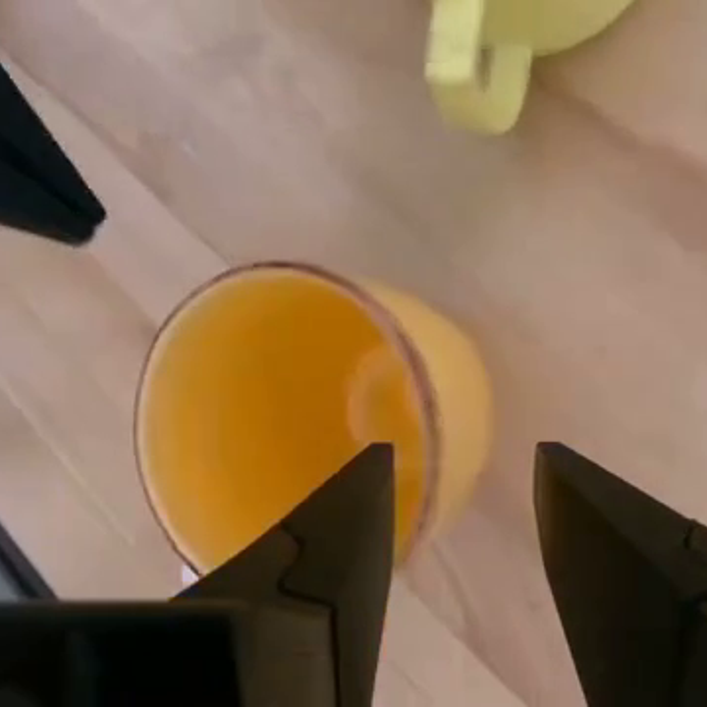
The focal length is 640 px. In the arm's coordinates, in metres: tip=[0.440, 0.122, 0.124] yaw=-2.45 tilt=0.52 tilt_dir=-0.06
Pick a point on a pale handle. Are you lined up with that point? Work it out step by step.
Pale handle: at (478, 69)
Where the gripper would land: (581, 404)
Gap right in the image ≈ -0.017 m
Gap up in the image ≈ 0.093 m
Image right, in the arm's axes = (cos(yaw), sin(yaw)) = (cos(-2.45), sin(-2.45)) = (-0.770, -0.638)
Image up, in the arm's axes = (-sin(yaw), cos(yaw)) = (0.638, -0.770)
Move = gap right * image right + gap up * image up = -0.017 * (-0.770, -0.638) + 0.093 * (0.638, -0.770) = (0.072, -0.061) m
New position = tip + move = (0.440, 0.122) + (0.072, -0.061) = (0.512, 0.061) m
Length of the move = sqrt(0.072^2 + (-0.061)^2) = 0.094 m
Lined up (within 0.02 m)? 0.094 >= 0.02, so no
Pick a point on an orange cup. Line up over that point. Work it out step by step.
Orange cup: at (268, 419)
Where the gripper would land: (581, 404)
Gap right in the image ≈ -0.094 m
Gap up in the image ≈ -0.004 m
Image right, in the arm's axes = (cos(yaw), sin(yaw)) = (cos(-2.45), sin(-2.45)) = (-0.770, -0.638)
Image up, in the arm's axes = (-sin(yaw), cos(yaw)) = (0.638, -0.770)
Move = gap right * image right + gap up * image up = -0.094 * (-0.770, -0.638) + (-0.004) * (0.638, -0.770) = (0.070, 0.063) m
New position = tip + move = (0.440, 0.122) + (0.070, 0.063) = (0.510, 0.185) m
Length of the move = sqrt(0.070^2 + 0.063^2) = 0.094 m
Lined up to begin with (within 0.02 m)? 0.094 >= 0.02, so no
